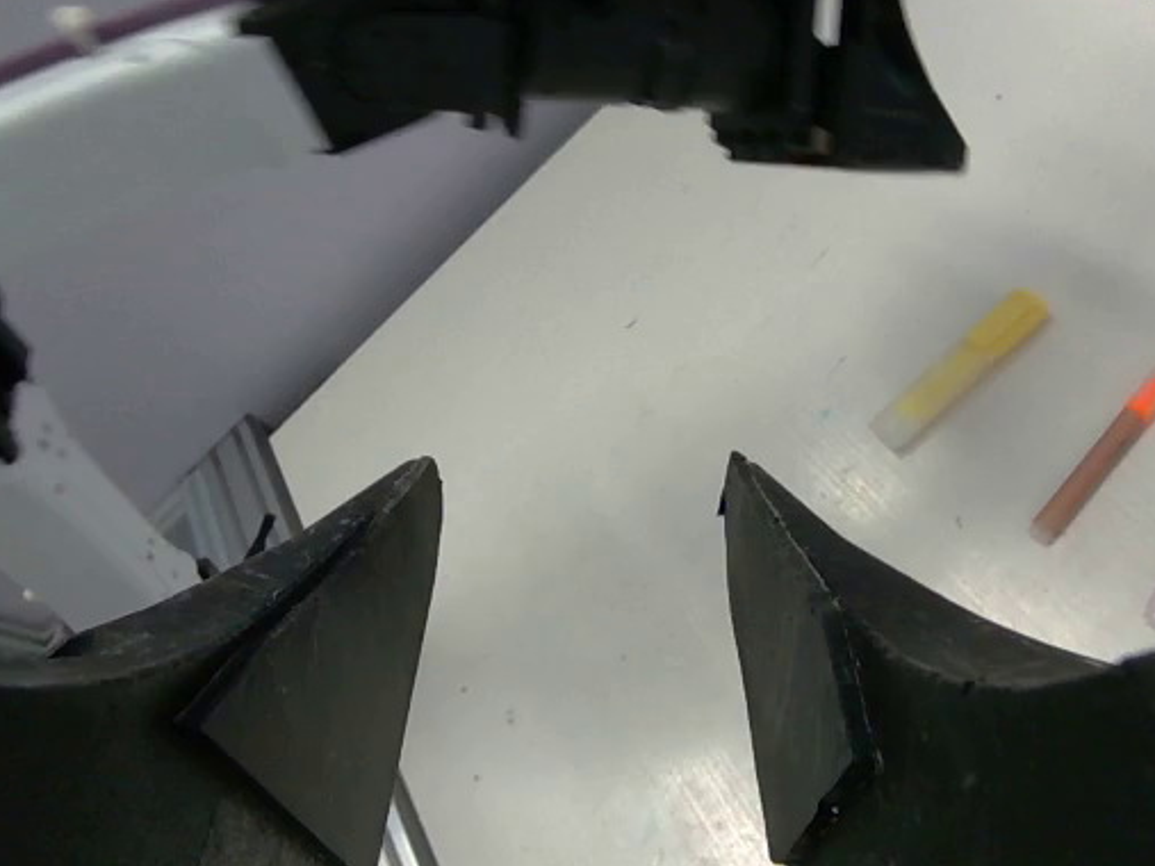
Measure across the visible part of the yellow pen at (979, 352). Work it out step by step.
True size ≈ 11.8 cm
Edge pixels: (883, 441), (1039, 297)
Size in the image = sqrt((1039 - 883)^2 + (441 - 297)^2) = 212 px
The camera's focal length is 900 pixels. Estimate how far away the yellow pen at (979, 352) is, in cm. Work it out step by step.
Distance = focal length * true size / size in the image = 900 * 11.8 / 212 = 50.1 cm
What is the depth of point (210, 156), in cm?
31.3
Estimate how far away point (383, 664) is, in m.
0.11
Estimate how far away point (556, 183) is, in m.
0.79
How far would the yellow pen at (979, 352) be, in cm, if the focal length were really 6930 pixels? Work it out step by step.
Distance = focal length * true size / size in the image = 6930 * 11.8 / 212 = 385.7 cm
